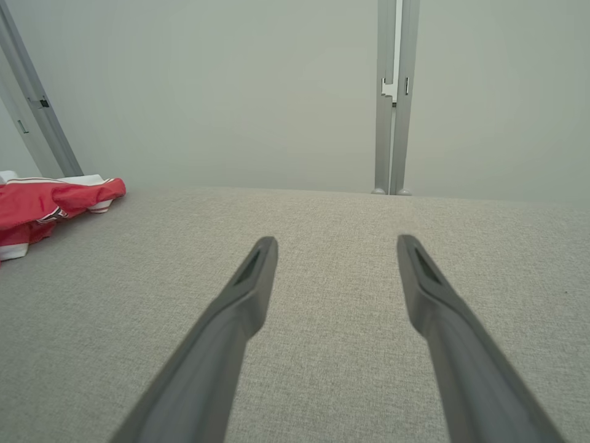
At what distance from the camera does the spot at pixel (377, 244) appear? 0.351 meters
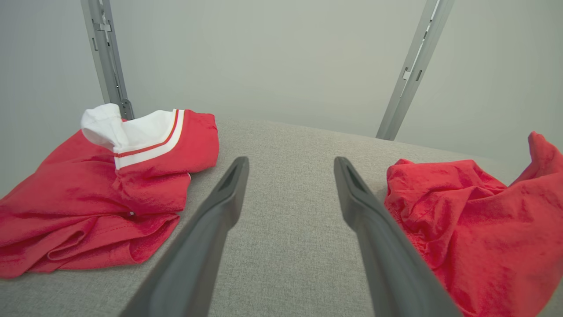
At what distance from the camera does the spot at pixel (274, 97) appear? 0.770 meters
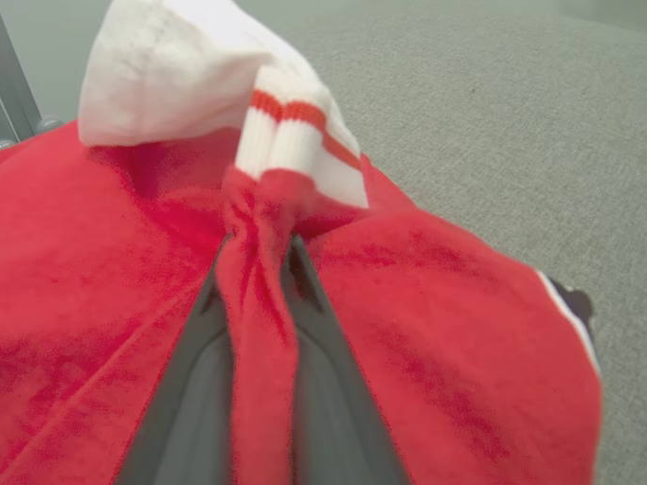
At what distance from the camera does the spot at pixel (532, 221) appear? 0.258 meters
